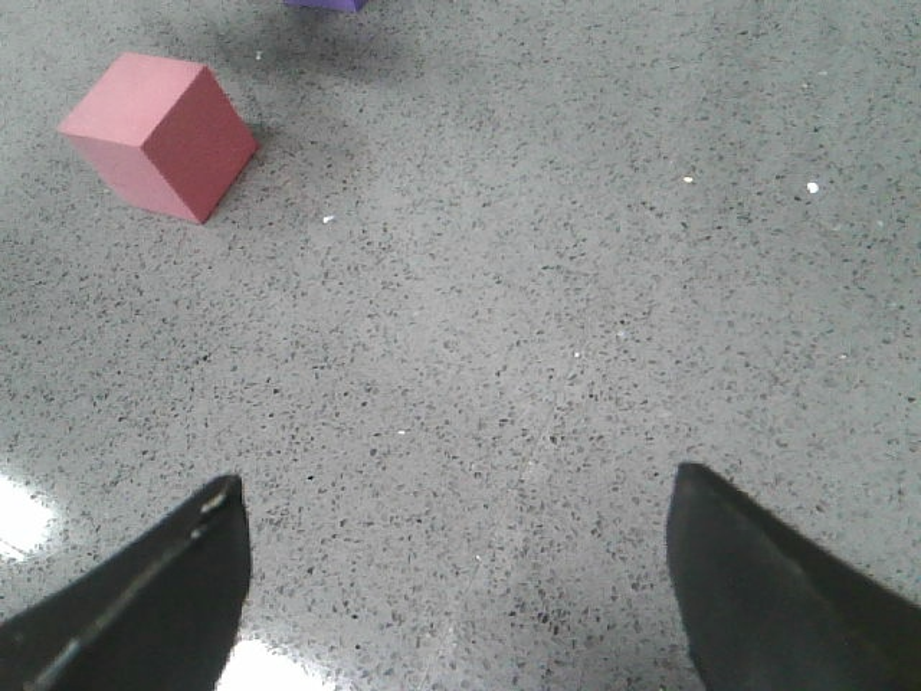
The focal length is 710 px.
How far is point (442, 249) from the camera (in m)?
0.347
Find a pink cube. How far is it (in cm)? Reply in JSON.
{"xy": [159, 128], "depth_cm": 34.7}
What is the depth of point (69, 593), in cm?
7.9
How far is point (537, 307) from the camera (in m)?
0.319
